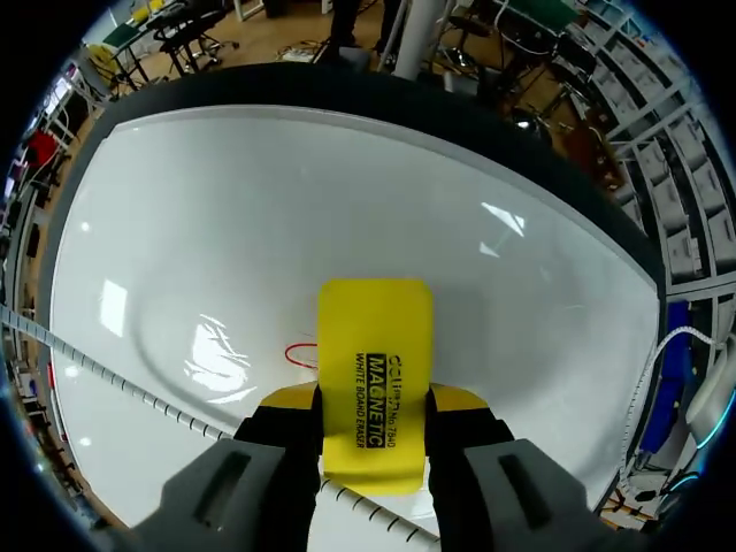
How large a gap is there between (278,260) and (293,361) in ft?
0.18

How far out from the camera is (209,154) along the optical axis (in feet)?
0.43

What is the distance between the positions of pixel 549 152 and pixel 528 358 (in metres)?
0.20

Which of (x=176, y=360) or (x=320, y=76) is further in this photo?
(x=320, y=76)

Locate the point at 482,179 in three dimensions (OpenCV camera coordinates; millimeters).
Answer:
(78, -73, 151)

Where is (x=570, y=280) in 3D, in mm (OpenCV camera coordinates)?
(162, -1, 151)

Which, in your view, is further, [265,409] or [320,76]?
[320,76]

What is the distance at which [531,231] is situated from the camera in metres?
0.15

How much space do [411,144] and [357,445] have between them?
17.9 centimetres

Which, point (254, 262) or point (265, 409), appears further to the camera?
point (254, 262)

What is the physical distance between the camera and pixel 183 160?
5.04 inches

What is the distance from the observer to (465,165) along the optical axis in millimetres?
151

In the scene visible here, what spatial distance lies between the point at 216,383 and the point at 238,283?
6.3 centimetres

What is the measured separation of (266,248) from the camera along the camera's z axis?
0.13 meters

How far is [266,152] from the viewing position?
0.14 m

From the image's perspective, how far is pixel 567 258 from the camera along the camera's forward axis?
0.15 metres

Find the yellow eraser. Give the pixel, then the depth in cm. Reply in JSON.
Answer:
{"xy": [376, 368], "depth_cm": 9.1}

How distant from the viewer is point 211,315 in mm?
119
